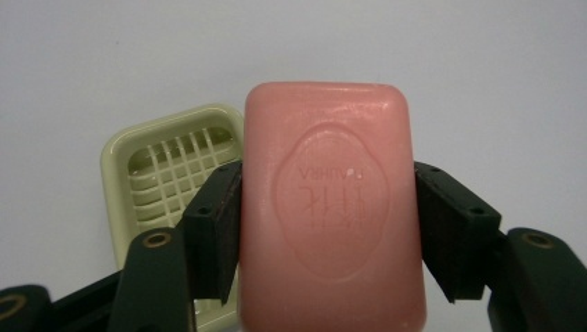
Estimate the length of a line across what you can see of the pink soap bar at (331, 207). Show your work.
Real size ≈ 4.8 cm
Opposite edges: (242, 207), (416, 207)
Size in pixels = 416 - 242 = 174 px
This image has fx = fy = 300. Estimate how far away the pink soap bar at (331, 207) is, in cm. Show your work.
Distance = focal length * real size / size in pixels = 300 * 4.8 / 174 = 8.3 cm
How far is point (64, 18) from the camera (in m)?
0.248
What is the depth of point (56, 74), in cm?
22.5
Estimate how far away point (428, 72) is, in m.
0.247
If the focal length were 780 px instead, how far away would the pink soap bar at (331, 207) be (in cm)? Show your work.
Distance = focal length * real size / size in pixels = 780 * 4.8 / 174 = 21.5 cm
